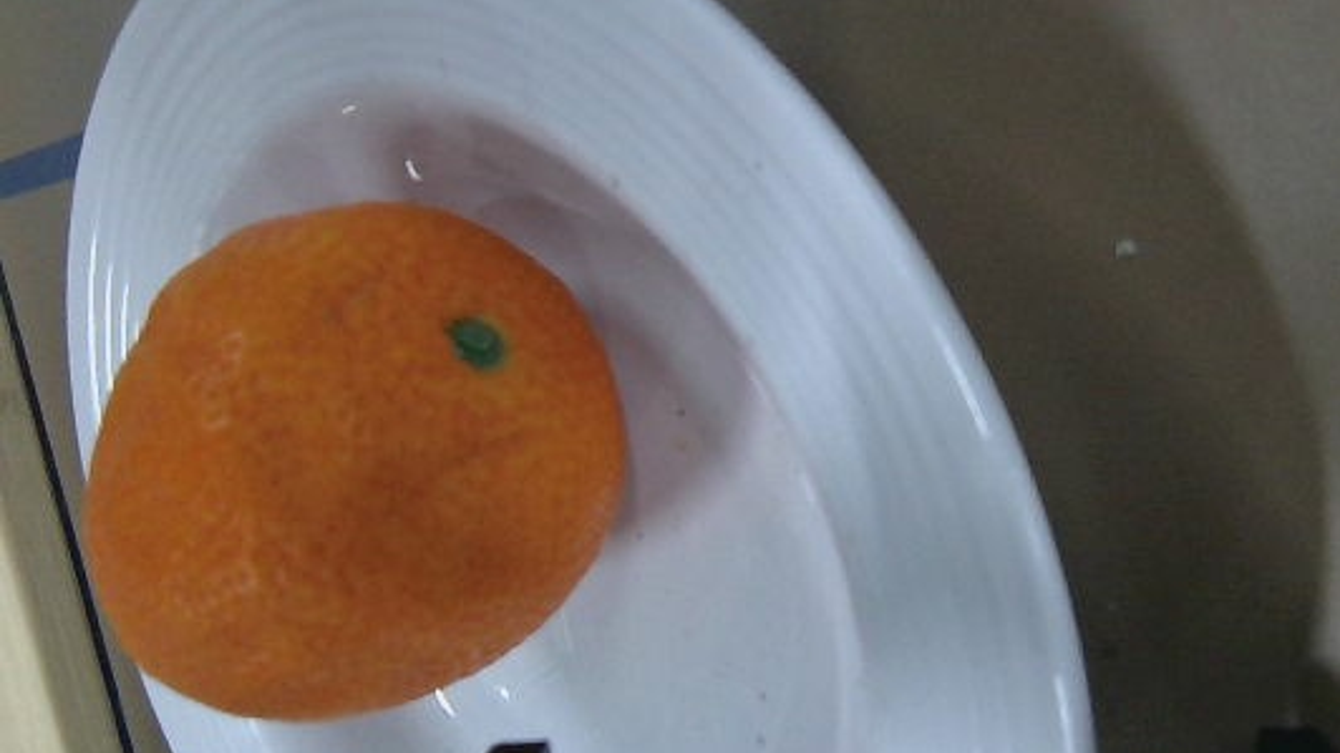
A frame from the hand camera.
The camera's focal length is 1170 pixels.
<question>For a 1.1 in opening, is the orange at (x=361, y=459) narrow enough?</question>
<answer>no</answer>
